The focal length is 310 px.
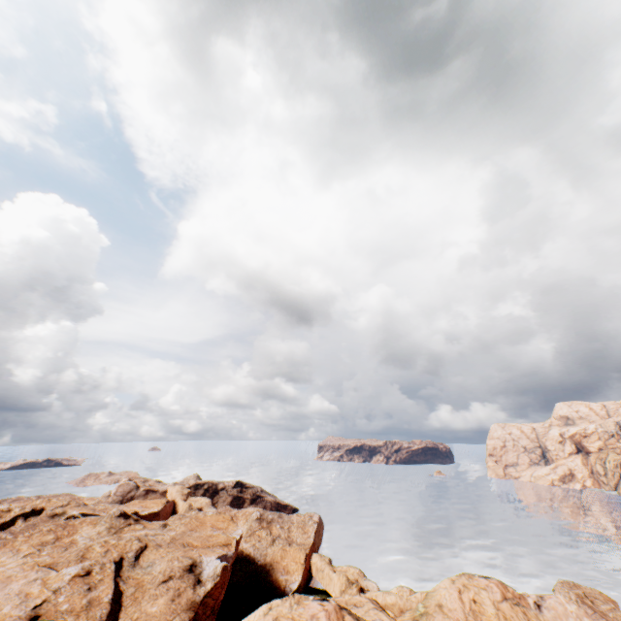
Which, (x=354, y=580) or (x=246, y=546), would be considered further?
(x=246, y=546)

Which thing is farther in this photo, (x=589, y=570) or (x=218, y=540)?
(x=589, y=570)

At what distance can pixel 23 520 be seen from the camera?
2275 inches

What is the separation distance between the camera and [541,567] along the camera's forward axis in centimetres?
6262

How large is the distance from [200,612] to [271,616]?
1324cm

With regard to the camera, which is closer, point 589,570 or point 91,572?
point 91,572

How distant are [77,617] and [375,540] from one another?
6642cm

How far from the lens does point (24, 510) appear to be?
59.6m

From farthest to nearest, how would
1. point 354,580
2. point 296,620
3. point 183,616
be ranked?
point 354,580
point 183,616
point 296,620

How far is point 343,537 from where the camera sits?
77.9 metres

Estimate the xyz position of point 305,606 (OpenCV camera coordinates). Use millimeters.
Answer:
(-420, 23330, 24438)

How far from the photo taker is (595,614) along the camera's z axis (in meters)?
44.7

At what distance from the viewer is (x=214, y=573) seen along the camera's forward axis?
33844 millimetres

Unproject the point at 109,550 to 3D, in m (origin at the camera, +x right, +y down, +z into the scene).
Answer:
(-24.34, 29.03, 37.53)

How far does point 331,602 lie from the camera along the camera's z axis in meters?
25.2

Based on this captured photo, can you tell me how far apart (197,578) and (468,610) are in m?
29.3

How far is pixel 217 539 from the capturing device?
1802 inches

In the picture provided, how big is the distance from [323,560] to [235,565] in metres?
15.3

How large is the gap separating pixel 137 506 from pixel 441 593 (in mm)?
66557

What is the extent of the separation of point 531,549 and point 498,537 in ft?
28.6

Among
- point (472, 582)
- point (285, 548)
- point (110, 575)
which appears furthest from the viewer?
point (285, 548)

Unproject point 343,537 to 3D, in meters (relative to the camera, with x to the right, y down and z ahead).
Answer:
(8.40, 56.82, 77.88)

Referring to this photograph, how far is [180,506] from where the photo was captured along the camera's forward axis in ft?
251
